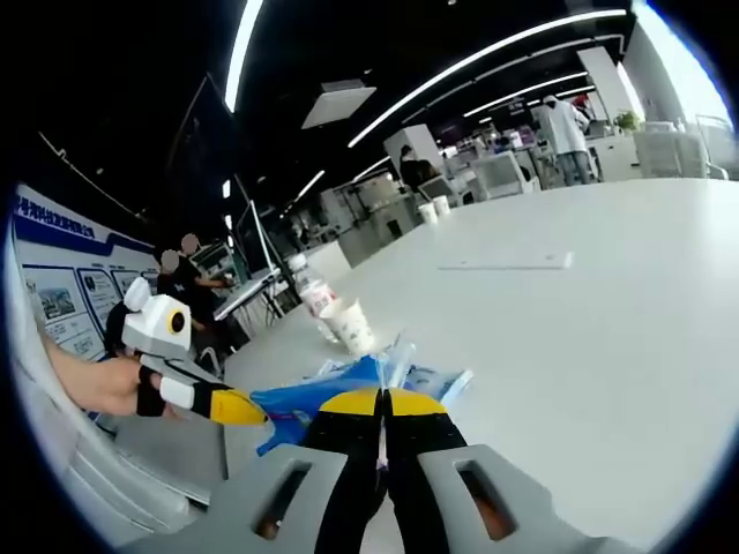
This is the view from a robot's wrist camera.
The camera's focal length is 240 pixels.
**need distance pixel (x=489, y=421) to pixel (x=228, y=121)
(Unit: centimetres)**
The distance is about 85.8 centimetres.

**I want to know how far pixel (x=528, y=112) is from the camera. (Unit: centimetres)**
Maybe 212.3 centimetres.

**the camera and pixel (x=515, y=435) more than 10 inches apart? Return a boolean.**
false

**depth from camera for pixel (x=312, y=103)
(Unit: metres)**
2.499 metres.

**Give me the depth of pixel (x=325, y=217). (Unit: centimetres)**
Close to 536.9 centimetres.

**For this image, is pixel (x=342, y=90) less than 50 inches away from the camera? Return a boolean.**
false

